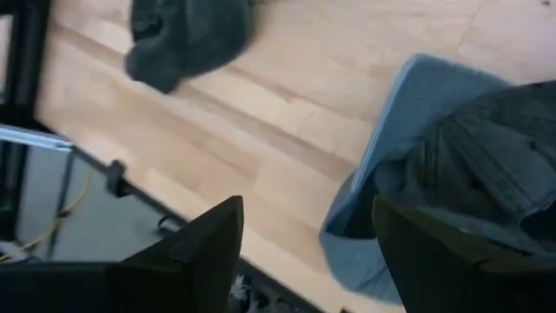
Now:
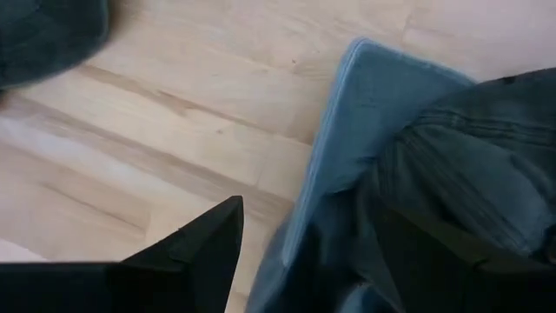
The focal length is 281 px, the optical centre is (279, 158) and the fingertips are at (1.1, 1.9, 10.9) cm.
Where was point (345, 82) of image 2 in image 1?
[401, 84]
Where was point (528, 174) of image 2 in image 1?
[545, 155]
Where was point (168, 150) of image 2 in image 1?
[276, 125]
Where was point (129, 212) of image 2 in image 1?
[246, 165]
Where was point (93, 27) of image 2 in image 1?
[238, 41]
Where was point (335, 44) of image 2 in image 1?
[403, 55]
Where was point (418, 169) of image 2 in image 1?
[454, 146]
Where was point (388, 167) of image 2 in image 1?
[433, 143]
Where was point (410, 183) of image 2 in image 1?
[448, 156]
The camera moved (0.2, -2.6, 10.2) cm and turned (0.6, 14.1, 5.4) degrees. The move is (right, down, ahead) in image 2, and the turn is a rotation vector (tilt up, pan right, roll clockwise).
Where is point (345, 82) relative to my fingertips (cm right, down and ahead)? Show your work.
Same point in image 1: (401, 84)
Lens distortion: small, but the point shifts too little to triangulate reliably
Estimated depth ≈ 13.8 cm
Right of the camera = (x − centre x) × depth ÷ focal length = (345 − 279) × 13.8 ÷ 281 = 3.2 cm
Down from the camera = (y − centre y) × depth ÷ focal length = (82 − 158) × 13.8 ÷ 281 = -3.7 cm
Offset = (right, down, depth) − fingertips = (3.2, -3.7, 13.8) − (1.1, 1.9, 10.9) = (2.1, -5.6, 2.9) cm
Would the fingertips close on that exact spot? no
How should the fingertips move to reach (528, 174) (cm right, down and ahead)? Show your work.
Same point in image 1: (545, 155)
Lens distortion: small
Without the rotation = (545, 155) rotated by (-0.6, -14.1, -5.4) degrees = (436, 140)
Parallax in x = 436 − 528 = -92 px
Pixels from centre = 436 − 279 = 157 px
Depth = (focal length × move right − pixels from centre × move ahead) ÷ parallax = (281 × 0.2 − 157 × 10.2) ÷ (-92) = (56.2 − 1601.4) ÷ (-92) = -1545.2 ÷ (-92) = 16.8 cm
Right of the camera ≈ 15.2 cm
Down from the camera ≈ 1.0 cm
Offset = (right, down, depth) − fingertips = (15.2, 1.0, 16.8) − (1.1, 1.9, 10.9) = (14.1, -0.9, 5.9) cm
Would the fingertips close on that exact spot? no
